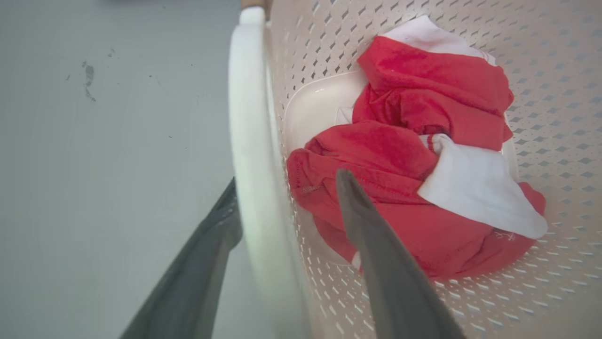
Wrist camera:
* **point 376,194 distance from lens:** 7 inches
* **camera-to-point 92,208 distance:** 9 inches
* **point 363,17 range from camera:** 7 inches
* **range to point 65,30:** 9 inches
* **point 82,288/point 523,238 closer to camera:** point 523,238
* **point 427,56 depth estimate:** 8 inches
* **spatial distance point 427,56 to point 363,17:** 3 inches
